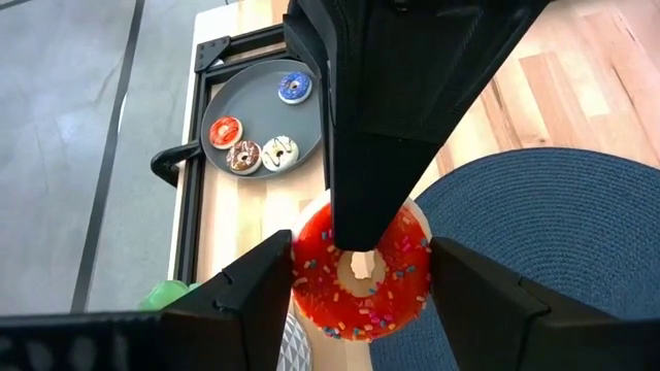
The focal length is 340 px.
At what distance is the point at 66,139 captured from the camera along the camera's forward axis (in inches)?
75.20

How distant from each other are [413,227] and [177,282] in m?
0.227

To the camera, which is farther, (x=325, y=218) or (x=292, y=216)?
(x=292, y=216)

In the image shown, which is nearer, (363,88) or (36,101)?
(363,88)

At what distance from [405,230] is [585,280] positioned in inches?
12.83

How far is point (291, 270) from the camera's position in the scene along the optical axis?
0.321 feet

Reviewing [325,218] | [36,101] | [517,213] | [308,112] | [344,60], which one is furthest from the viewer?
[36,101]

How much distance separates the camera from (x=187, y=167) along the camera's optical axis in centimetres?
47.2

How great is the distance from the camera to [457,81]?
79mm

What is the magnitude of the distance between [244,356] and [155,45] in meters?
2.430

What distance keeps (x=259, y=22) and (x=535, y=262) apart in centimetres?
54.0

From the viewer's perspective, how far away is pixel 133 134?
1.797 meters

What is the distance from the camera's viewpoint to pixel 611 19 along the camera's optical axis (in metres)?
0.420

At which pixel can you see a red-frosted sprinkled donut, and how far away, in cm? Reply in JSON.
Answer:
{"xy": [360, 270], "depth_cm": 9.9}

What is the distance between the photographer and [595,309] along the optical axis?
6.1 centimetres

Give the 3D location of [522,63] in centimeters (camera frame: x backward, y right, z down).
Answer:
(-42.6, 24.4, -16.2)

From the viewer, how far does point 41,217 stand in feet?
5.673

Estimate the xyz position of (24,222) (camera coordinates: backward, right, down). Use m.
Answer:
(-1.746, -1.630, 0.176)

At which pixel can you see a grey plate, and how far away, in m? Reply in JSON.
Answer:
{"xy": [236, 113], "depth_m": 0.501}
